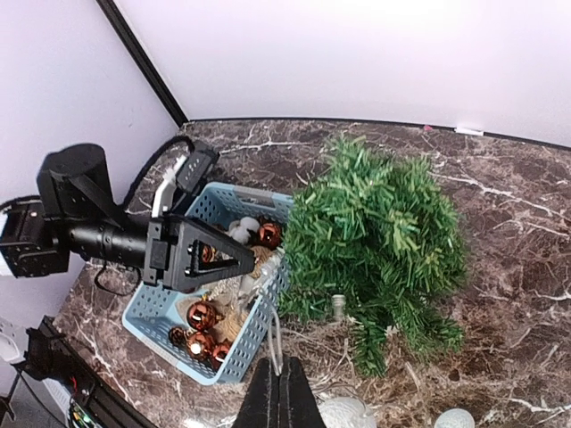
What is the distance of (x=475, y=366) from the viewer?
306 millimetres

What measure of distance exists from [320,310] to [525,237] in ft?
1.22

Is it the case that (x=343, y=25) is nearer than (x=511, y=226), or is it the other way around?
(x=511, y=226)

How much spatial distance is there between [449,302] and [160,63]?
0.91 meters

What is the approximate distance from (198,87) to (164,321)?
0.63 m

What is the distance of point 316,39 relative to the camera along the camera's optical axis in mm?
551

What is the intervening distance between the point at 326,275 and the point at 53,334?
2.336 ft

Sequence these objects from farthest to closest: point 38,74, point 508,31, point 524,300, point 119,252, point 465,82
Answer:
point 38,74 → point 465,82 → point 508,31 → point 524,300 → point 119,252

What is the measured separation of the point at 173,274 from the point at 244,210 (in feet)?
0.99

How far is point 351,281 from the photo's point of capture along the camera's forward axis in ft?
0.77

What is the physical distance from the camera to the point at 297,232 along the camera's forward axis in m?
0.23

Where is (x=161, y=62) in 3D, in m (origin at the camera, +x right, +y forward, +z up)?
(-0.334, 0.768, 0.439)

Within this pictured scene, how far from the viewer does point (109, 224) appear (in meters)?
0.28

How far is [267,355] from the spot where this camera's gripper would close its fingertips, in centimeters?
35.7

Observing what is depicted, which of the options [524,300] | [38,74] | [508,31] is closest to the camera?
[524,300]

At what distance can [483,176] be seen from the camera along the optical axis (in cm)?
46.3

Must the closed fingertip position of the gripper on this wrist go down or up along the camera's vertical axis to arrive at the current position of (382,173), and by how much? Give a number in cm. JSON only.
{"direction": "up", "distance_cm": 7.6}

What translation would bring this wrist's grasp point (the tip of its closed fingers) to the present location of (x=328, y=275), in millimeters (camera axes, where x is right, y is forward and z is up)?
(39, 135, 6)

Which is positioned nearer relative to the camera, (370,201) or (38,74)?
(370,201)

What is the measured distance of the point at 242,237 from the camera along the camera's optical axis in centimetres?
48.8

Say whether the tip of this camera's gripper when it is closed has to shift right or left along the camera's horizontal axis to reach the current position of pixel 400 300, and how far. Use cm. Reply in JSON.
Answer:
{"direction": "right", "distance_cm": 8.2}

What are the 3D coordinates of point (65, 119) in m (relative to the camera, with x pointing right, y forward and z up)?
(-0.530, 0.613, 0.237)

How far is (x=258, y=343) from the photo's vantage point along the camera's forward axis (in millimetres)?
415

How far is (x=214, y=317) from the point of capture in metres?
0.45

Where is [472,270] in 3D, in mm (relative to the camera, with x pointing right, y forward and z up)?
(287, 383, -83)

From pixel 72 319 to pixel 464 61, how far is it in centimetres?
98.9

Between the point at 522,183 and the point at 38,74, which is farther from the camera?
the point at 38,74
